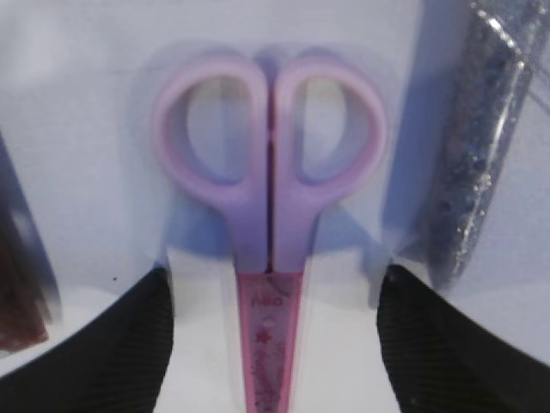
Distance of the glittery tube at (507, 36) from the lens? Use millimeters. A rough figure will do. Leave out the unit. 80
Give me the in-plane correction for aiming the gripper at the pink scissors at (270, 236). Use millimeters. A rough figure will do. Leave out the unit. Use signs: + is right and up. (-1, +19)
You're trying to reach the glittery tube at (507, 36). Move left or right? right
